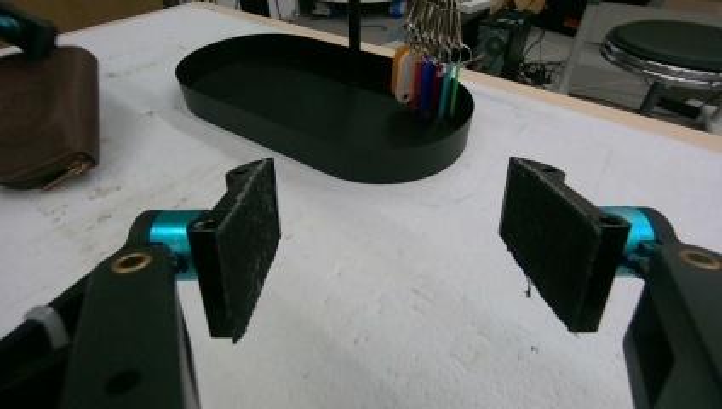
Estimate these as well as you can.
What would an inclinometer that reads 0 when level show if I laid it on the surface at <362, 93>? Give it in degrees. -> about 3°
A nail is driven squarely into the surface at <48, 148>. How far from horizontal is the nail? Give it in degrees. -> about 58°
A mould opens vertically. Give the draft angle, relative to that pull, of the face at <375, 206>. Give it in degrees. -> about 90°
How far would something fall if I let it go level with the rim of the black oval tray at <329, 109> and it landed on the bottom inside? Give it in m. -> about 0.028 meters
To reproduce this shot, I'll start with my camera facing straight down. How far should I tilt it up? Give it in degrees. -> about 48°
